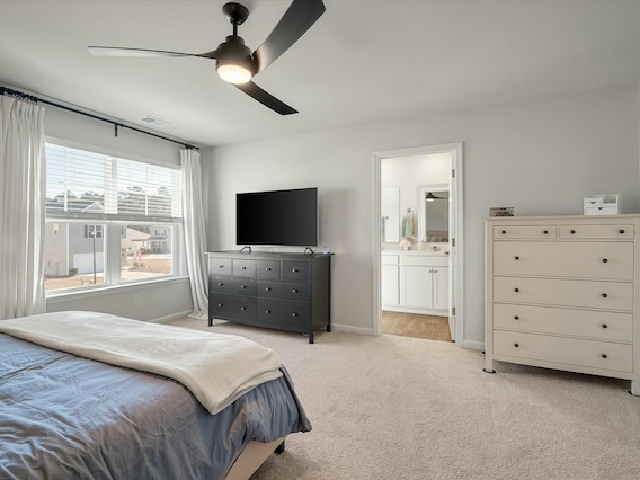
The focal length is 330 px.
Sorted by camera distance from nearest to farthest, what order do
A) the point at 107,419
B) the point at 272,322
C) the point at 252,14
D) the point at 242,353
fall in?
the point at 107,419, the point at 242,353, the point at 252,14, the point at 272,322

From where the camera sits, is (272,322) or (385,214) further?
(385,214)

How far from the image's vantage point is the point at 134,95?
3054mm

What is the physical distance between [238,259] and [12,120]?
7.87 ft

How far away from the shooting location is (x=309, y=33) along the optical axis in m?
2.11

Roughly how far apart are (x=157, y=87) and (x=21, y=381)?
8.20 feet

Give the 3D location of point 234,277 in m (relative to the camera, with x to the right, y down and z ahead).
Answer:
(-1.05, 0.47, 4.07)

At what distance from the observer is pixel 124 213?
3.95 m

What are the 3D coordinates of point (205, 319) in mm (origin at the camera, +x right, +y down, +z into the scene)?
(-1546, 1076, 4469)

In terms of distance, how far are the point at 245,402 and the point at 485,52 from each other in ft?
8.75

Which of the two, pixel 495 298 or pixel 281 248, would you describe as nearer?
pixel 495 298

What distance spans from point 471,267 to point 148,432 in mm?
3153

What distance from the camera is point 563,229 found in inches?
100

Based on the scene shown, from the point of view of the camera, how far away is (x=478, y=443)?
1837 millimetres

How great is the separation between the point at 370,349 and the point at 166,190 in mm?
3345

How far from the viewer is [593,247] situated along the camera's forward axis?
8.09ft

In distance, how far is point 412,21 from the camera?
2000mm

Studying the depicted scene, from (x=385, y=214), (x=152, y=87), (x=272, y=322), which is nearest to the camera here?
(x=152, y=87)

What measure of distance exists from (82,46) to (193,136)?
2115mm

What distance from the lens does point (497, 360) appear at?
278 centimetres

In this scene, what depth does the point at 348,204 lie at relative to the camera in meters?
3.94

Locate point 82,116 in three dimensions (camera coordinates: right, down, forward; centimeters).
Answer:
(-249, -130, 348)

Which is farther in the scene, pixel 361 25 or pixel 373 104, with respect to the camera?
pixel 373 104
